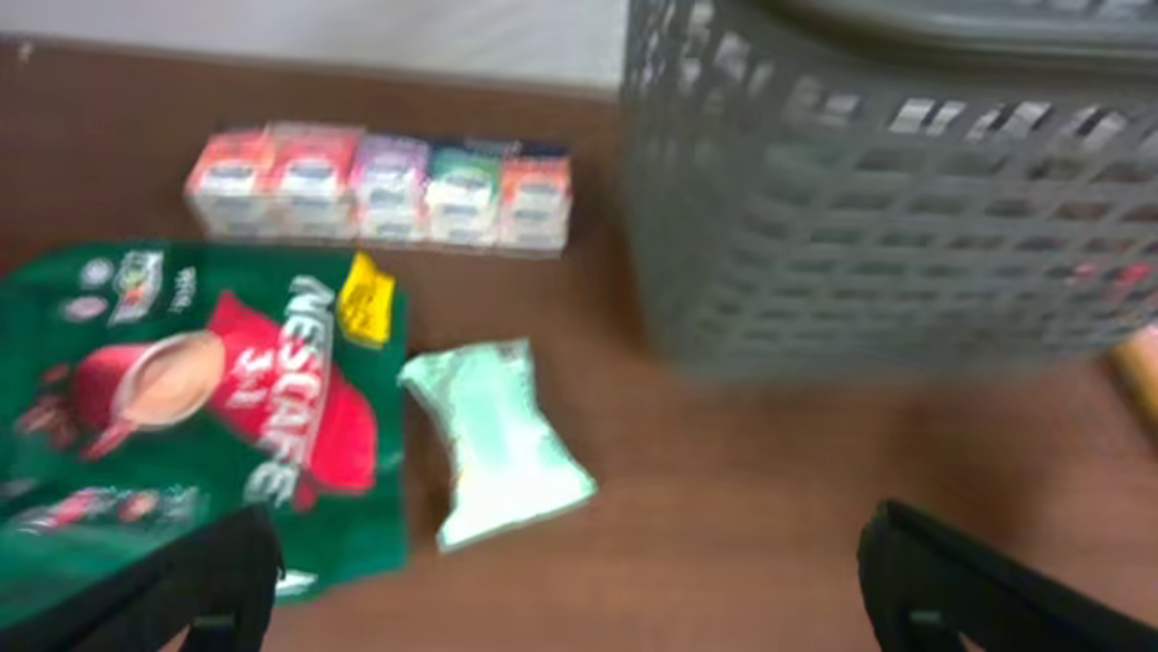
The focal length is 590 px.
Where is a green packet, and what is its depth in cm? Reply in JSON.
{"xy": [520, 480], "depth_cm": 32.4}
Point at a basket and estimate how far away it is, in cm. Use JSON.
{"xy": [894, 160], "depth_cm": 22.7}
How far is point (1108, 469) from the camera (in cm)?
41.2
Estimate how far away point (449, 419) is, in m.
0.34
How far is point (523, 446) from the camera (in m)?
0.33
